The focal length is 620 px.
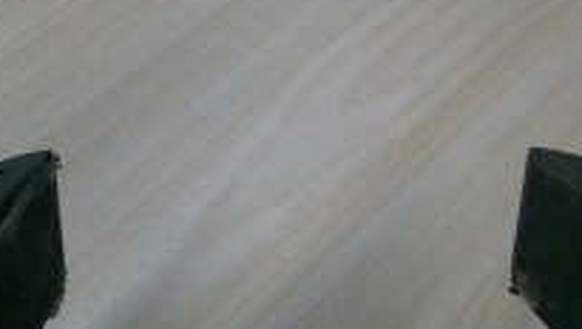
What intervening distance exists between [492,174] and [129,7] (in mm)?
100

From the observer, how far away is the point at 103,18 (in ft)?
0.512

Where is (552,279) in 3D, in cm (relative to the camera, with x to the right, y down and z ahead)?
(3.5, 1.6, 8.8)

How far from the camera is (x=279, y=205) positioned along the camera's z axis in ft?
0.449

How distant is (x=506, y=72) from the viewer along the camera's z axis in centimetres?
16.0

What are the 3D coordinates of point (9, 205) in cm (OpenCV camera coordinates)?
(-3.7, 0.6, 7.9)

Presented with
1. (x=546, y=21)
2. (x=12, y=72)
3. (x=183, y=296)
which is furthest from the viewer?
(x=546, y=21)

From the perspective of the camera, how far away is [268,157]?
0.466ft

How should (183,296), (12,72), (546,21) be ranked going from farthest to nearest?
(546,21)
(12,72)
(183,296)

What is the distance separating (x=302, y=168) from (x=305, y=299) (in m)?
0.030

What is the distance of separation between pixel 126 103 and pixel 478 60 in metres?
0.090

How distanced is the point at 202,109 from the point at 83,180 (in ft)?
0.106

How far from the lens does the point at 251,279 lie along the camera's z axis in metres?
0.129

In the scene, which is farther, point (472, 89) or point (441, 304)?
point (472, 89)

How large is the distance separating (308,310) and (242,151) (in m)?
0.039

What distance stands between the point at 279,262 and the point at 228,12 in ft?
0.226

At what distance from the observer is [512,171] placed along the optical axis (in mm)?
147

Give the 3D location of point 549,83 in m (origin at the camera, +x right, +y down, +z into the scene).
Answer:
(0.065, -0.021, 0.160)

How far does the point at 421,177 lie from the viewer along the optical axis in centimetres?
14.4

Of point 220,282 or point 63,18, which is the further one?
point 63,18

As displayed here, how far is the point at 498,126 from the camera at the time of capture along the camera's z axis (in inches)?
6.01

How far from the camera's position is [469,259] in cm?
13.6

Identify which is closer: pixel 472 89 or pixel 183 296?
pixel 183 296
